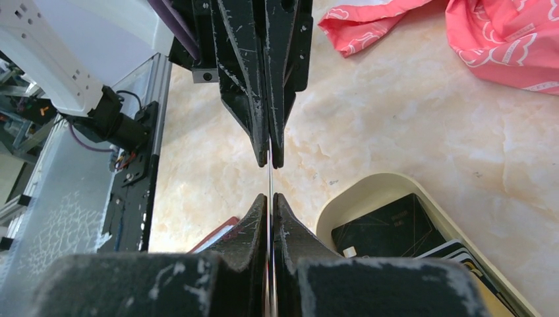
What is the distance between the camera and point (180,220)? Answer in cm. Number only. 42.7
Could you tell me how far apart point (111,165) and point (220,228) really are? Answer in cm. Number only. 39.3
Is point (15,122) farther from the camera than point (333,116)? yes
Please identify which of point (220,228) and point (111,165) is nearest the camera. point (220,228)
